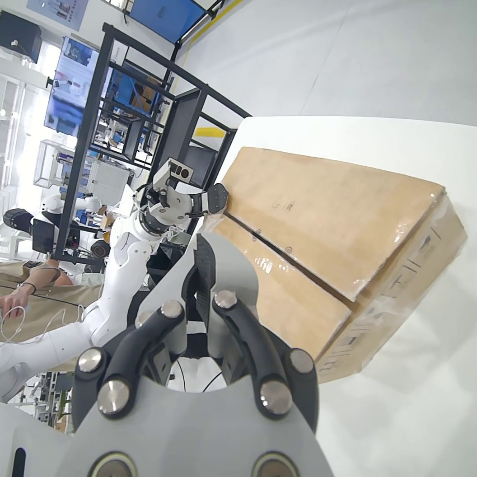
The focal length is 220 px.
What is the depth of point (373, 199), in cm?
20.3
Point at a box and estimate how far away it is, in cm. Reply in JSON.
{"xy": [345, 247], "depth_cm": 21.5}
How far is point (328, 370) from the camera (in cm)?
25.0
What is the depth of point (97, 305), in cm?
61.0
